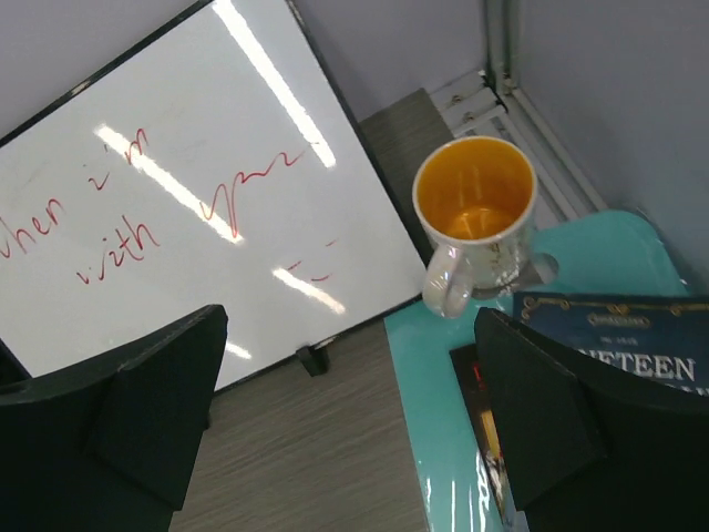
[request] Across the image, toward the blue book at pixel (654, 338), which way does the yellow-lined mug at pixel (476, 183) need to go? Left or right?
A. right
B. left
[reply] A.
[request] Would moving the gripper ahead by 0.09 metres carry its fingertips past the yellow-lined mug at pixel (476, 183)?
A. Yes
B. No
[reply] B.
[request] Tell me whether the yellow-lined mug at pixel (476, 183) needs to go down or up in the image to reach the blue book at pixel (654, 338).
A. up
B. down
[reply] B.
